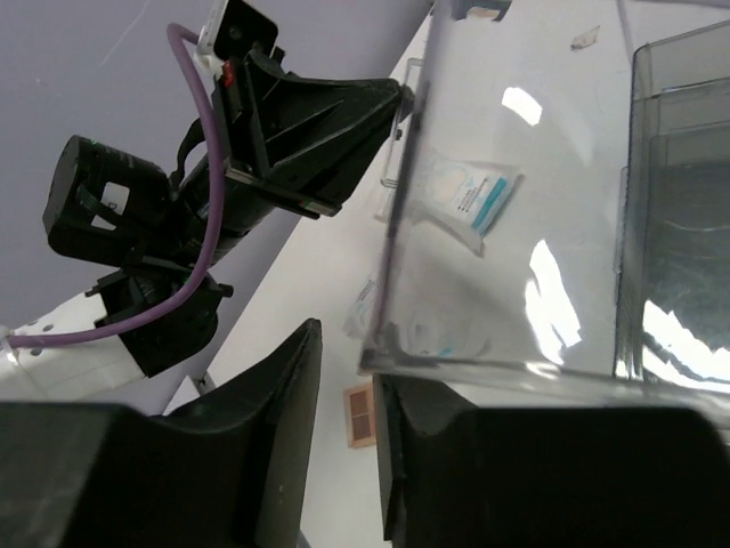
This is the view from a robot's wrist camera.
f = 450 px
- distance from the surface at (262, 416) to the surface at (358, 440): 46.0 centimeters.
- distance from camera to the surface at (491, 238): 49.2 centimeters.
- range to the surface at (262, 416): 8.0 centimeters.
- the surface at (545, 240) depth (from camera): 45.2 centimeters.
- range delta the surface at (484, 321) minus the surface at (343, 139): 23.6 centimeters.
